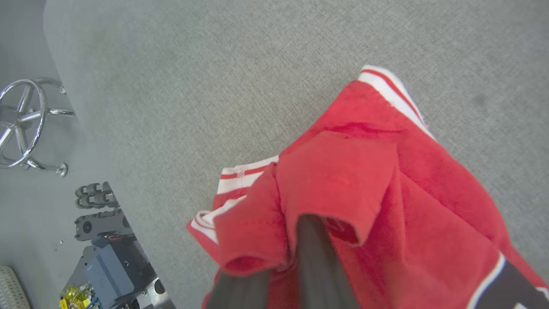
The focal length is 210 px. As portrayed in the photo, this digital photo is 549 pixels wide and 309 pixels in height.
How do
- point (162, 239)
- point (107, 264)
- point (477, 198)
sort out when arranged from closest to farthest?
point (477, 198)
point (162, 239)
point (107, 264)

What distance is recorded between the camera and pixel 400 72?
14.3 centimetres

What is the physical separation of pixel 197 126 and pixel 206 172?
39 mm

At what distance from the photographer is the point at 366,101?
119mm

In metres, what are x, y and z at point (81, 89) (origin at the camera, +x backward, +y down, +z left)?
(-0.233, -0.072, 0.221)

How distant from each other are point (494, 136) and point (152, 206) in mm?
259

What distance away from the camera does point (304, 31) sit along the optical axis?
0.529ft

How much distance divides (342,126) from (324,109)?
3.2 centimetres

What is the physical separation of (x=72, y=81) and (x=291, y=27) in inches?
10.34

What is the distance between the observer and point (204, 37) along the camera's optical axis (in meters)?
0.181

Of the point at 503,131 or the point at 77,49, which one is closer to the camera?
the point at 503,131

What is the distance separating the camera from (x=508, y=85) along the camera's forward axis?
5.16 inches

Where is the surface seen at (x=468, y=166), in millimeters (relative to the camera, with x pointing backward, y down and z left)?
(-128, 8, -118)

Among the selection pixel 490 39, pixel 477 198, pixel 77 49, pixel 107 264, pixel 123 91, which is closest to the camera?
pixel 477 198

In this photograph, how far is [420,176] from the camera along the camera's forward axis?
0.394ft

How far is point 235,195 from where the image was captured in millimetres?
147

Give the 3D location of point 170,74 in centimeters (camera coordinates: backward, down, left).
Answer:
(-18.8, -7.0, 9.4)

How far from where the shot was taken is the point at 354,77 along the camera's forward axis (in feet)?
0.487

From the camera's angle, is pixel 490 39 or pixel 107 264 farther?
pixel 107 264

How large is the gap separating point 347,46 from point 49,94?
1116mm

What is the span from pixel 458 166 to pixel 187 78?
20.3 cm

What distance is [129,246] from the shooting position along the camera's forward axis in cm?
43.6

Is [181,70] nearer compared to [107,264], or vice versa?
[181,70]
